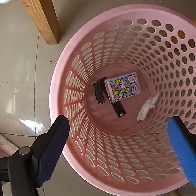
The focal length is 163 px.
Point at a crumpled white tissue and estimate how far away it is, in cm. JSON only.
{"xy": [147, 107], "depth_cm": 38.8}
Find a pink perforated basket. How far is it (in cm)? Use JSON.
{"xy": [55, 89], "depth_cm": 15.2}
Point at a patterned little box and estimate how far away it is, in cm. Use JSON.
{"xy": [124, 86], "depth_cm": 36.4}
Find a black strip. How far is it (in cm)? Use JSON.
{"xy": [119, 110], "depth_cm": 38.0}
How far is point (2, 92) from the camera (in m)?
0.324
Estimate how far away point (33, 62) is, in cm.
35.1
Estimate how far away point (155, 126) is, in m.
0.342
